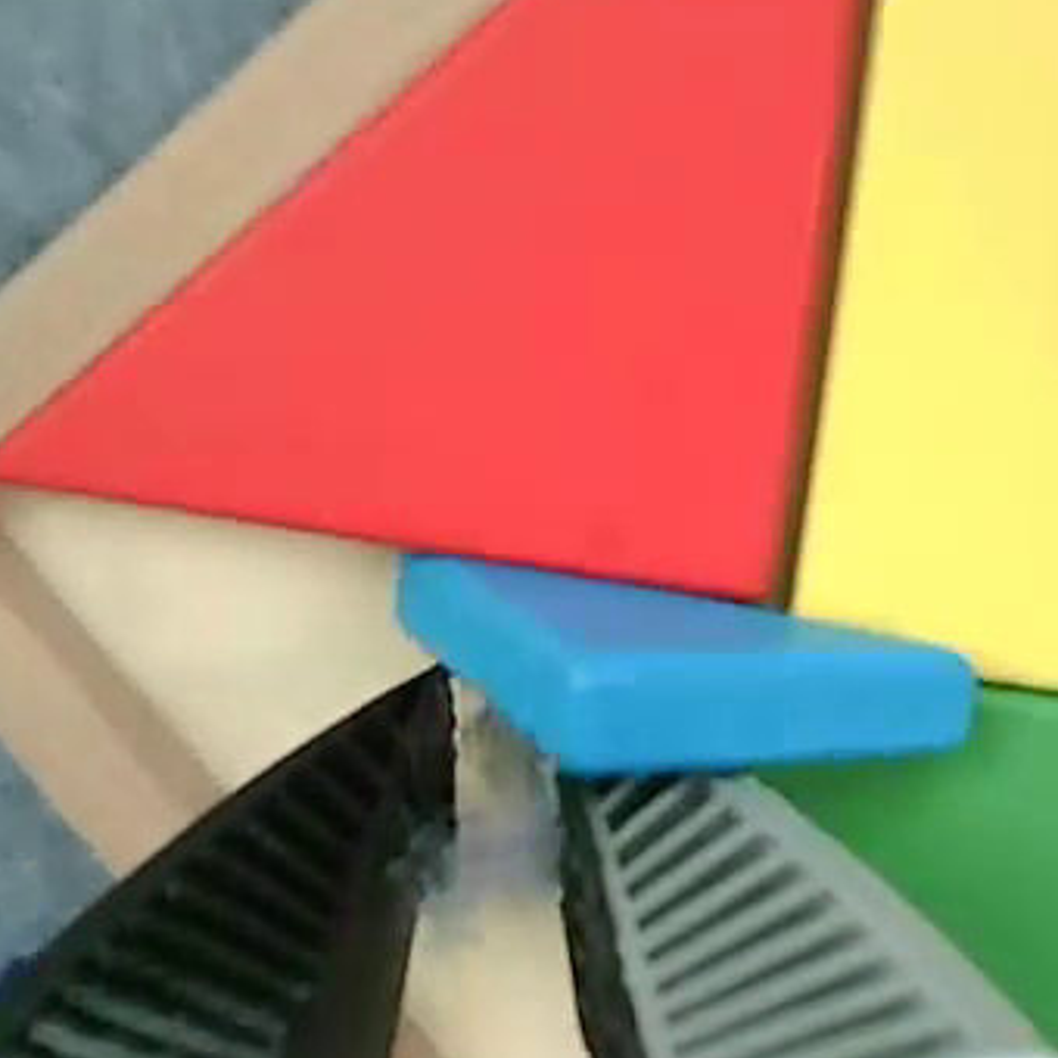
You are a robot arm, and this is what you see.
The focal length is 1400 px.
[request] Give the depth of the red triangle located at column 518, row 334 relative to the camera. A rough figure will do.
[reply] It's 11 centimeters away.
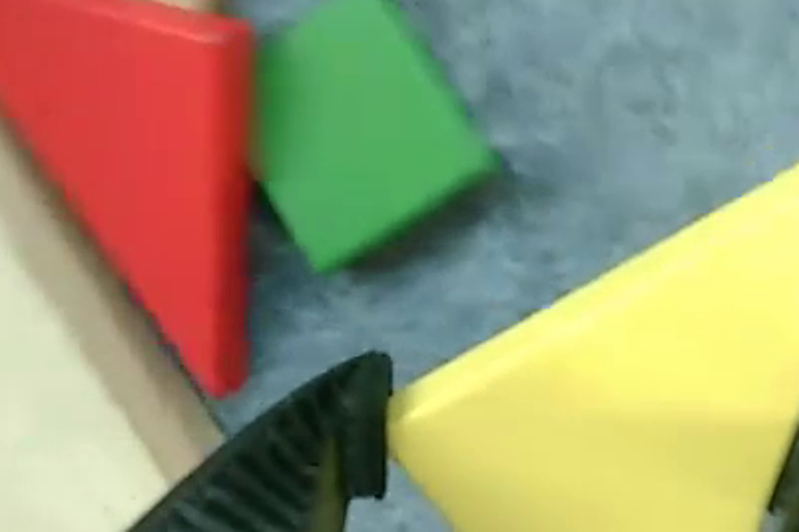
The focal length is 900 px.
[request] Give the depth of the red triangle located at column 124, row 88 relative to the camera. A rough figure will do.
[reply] It's 14 centimeters away.
